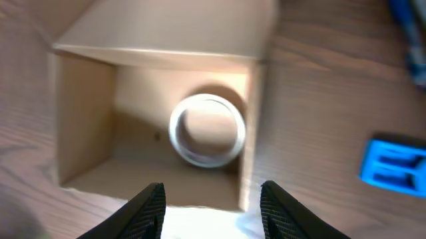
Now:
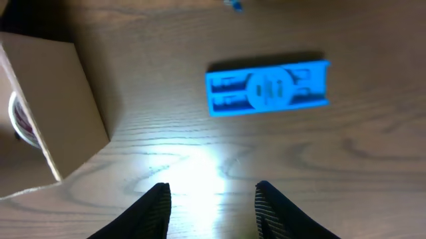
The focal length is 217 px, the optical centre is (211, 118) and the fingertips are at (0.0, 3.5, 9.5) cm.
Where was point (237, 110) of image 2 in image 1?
[394, 185]
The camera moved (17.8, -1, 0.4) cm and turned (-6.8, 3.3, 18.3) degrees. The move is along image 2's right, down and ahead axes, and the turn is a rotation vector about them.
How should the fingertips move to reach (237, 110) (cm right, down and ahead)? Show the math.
Match in image 1: (394, 185)
Lens distortion: small
With the camera's turn undone = (394, 185) rotated by (6.8, -3.3, -18.3) degrees = (379, 101)
Parallax in x = 379 - 237 = 142 px
Pixels from centre = 379 - 211 = 168 px
Depth = (focal length * move right - pixels from centre * move ahead) / parallax = (217 * 17.8 - 168 * 0.4) / 142 = (3862.6 - 67.2) / 142 = 3795.4 / 142 = 26.7 cm
Right of the camera = (x - centre x) * depth / focal length = (237 - 211) * 26.7 / 217 = 3.2 cm
Down from the camera = (y - centre y) * depth / focal length = (110 - 118) * 26.7 / 217 = -1.0 cm
From the fingertips = (right, down, depth) - fingertips = (3.2, -1.0, 26.7) - (0.0, 3.5, 9.5) = (3.2, -4.5, 17.2) cm
Between the fingers? no
